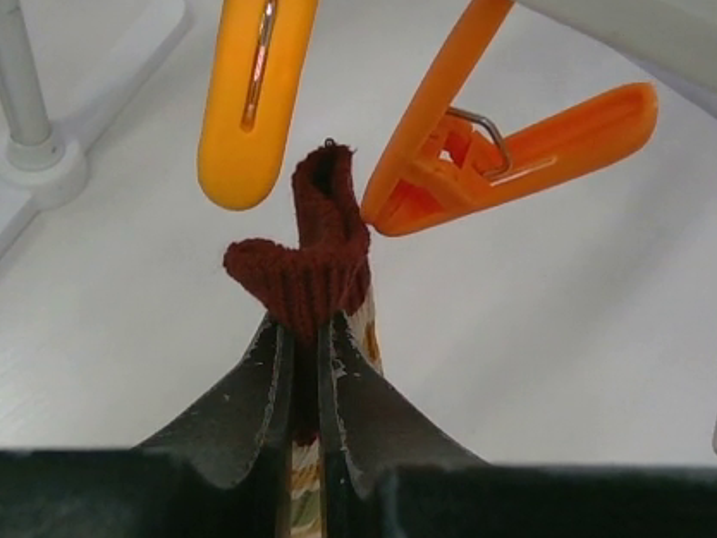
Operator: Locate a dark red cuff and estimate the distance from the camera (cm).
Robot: (310, 244), 13.8 cm
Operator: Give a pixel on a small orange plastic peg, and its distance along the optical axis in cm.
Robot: (262, 73), 10.6 cm
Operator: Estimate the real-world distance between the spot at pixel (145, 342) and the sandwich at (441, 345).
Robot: no sandwich in view
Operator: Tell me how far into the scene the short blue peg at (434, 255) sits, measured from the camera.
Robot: not found
